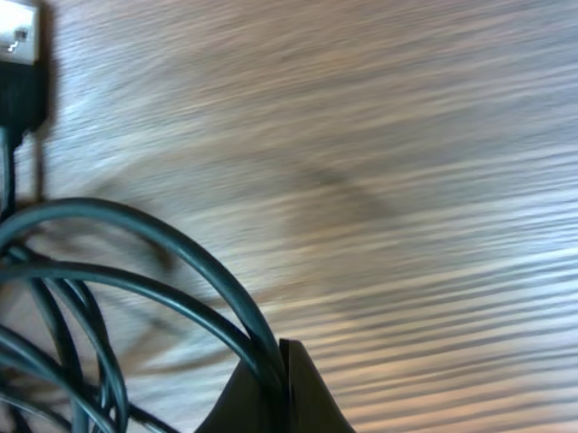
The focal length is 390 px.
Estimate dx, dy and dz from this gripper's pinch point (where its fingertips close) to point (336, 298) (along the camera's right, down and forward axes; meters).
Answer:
(0.018, -0.009, 0.028)

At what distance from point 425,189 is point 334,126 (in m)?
0.03

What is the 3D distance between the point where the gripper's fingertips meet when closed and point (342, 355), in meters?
0.04

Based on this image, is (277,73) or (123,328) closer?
(277,73)

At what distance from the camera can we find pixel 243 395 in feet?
0.22

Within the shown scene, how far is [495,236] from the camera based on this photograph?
11.3cm

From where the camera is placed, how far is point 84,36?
0.09 meters

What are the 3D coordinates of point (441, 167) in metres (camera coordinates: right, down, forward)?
(0.041, -0.013, 0.105)

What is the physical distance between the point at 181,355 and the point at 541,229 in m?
0.12

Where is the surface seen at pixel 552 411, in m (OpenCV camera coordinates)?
(0.093, 0.070, 0.140)

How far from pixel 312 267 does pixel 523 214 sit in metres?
0.06

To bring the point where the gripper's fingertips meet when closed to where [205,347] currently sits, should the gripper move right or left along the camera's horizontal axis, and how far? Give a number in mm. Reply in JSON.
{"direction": "left", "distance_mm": 26}

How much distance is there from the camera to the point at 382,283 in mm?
120

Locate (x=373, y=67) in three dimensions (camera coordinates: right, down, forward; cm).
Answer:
(2.1, -3.6, 9.6)

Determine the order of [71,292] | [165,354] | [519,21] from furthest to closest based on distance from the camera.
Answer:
[165,354] > [71,292] > [519,21]

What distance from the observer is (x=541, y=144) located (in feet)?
0.34

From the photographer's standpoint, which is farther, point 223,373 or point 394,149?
point 223,373

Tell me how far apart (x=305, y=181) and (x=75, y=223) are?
0.226ft

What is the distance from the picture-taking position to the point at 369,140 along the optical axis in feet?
0.34

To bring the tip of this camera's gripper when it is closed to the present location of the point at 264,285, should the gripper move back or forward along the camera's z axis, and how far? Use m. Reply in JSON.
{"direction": "forward", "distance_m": 0.027}

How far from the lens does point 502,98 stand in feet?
0.32

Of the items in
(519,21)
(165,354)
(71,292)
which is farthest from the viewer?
(165,354)

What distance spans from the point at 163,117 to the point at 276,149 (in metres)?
0.03

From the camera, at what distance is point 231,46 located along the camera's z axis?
0.09m

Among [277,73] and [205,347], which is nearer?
[277,73]

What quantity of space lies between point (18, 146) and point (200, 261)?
0.06 meters

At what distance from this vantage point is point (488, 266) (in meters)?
0.12
